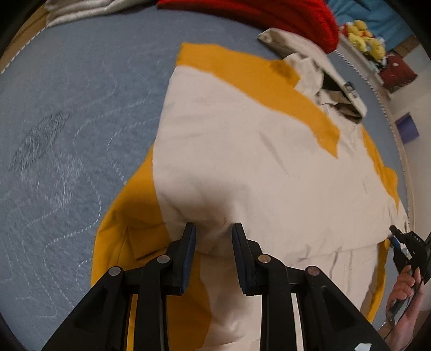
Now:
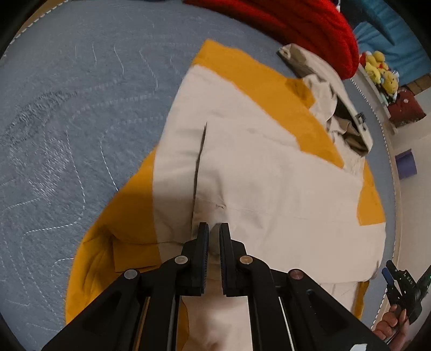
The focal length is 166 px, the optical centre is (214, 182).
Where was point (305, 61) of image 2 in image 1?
[284, 42]
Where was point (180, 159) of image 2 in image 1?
[181, 149]
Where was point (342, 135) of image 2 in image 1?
[335, 106]
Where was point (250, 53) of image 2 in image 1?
[231, 44]
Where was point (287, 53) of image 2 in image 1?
[268, 37]
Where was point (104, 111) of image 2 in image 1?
[105, 121]
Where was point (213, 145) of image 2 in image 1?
[208, 132]
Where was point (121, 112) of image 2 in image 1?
[121, 120]
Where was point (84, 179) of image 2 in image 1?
[97, 183]
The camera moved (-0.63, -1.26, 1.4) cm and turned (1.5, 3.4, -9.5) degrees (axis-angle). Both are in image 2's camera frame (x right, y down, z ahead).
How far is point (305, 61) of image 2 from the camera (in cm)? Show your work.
Same point in image 1: (284, 42)
Lens distortion: too large to triangulate
Estimated depth: about 27.2 cm
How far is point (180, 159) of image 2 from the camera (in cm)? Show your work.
Same point in image 1: (181, 149)
Lens distortion: small
Without the rotation = (181, 149) rotated by (-1.5, -3.4, 9.5) degrees = (176, 147)
Parallax in y = 147 - 159 = -12 px
Pixels from centre = 147 - 182 = -35 px
Depth = (focal length * move down - pixels from centre * move ahead) / parallax = (166 * (-1.26) - (-35) * 1.4) / (-12) = (-209.16 - (-49)) / (-12) = -160.16 / (-12) = 13.3 cm
